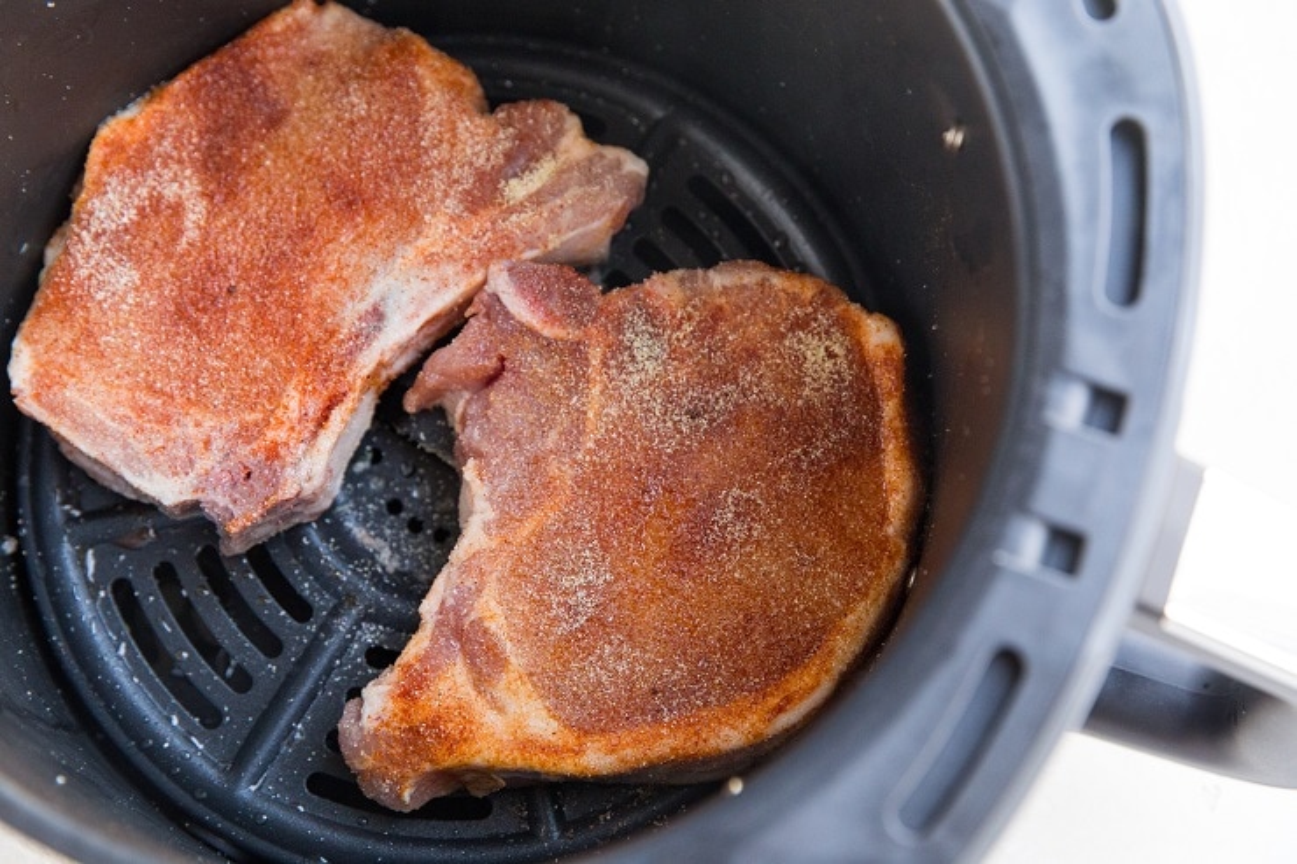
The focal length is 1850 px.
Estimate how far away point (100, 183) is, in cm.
49.8
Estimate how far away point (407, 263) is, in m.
0.49
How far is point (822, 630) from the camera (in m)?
0.47
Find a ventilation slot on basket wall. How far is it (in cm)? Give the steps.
Location: (1126, 212)
Endpoints: (1124, 305), (1129, 120)
Apparent size = √((1129 − 1124)² + (305 − 120)²) = 185 px
Physical size ≈ 4.0 cm
Depth = focal length × physical size ÷ apparent size = 1850 × 4.0 ÷ 185 = 40.0 cm
